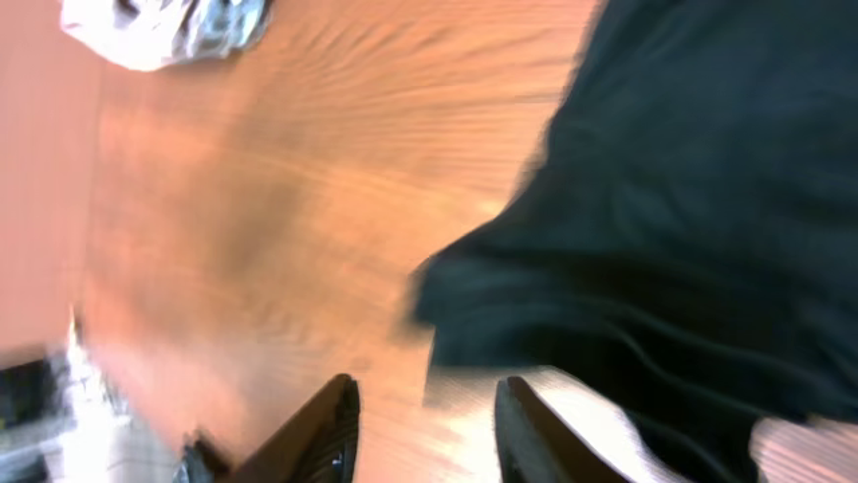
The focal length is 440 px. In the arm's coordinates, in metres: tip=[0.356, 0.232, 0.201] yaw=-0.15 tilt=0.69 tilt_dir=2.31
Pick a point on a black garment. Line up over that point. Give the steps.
Black garment: at (657, 277)
Spot straight below the gripper: (607, 293)
Error right in the image ~ 0.028 m
Error up in the image ~ 0.012 m
Image right, in the arm's axes = (cos(yaw), sin(yaw)) = (cos(-0.15), sin(-0.15)) = (0.989, -0.149)
Image up, in the arm's axes = (-sin(yaw), cos(yaw)) = (0.149, 0.989)
Move = error right * image right + error up * image up = 0.028 * (0.989, -0.149) + 0.012 * (0.149, 0.989) = (0.029, 0.008) m
Goal = tip + move = (0.356, 0.232) + (0.029, 0.008) = (0.385, 0.240) m
Length of the move = sqrt(0.029**2 + 0.008**2) = 0.030 m
Already lined up (within 0.02 m)? 0.030 >= 0.02, so no
